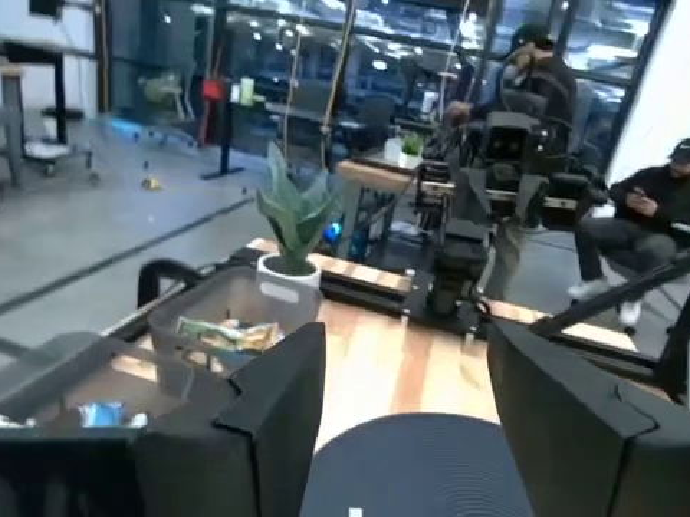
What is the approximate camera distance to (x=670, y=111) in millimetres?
4005

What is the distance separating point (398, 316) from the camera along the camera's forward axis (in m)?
0.768

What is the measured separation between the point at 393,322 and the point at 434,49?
3.963 meters

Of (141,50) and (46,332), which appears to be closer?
(46,332)

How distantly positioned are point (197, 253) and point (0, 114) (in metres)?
1.864

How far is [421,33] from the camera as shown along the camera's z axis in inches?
163.00

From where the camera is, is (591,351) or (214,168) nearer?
(591,351)

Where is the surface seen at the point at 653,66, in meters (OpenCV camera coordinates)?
(2.748, -1.712, 3.991)

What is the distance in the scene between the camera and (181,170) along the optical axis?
4.619 meters

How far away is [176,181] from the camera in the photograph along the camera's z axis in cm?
434.4

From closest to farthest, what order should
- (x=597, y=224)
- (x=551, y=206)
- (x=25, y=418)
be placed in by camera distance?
1. (x=25, y=418)
2. (x=551, y=206)
3. (x=597, y=224)

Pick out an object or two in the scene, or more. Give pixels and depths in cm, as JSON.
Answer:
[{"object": "table", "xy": [408, 376], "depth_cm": 61.3}]

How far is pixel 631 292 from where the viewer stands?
0.660 meters

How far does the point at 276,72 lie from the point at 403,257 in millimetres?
2510

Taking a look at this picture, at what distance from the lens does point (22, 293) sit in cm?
225.0

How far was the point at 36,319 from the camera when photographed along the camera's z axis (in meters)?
2.071

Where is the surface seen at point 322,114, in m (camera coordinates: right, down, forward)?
(-0.201, -1.338, 4.344)

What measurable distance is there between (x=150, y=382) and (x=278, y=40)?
15.088 feet
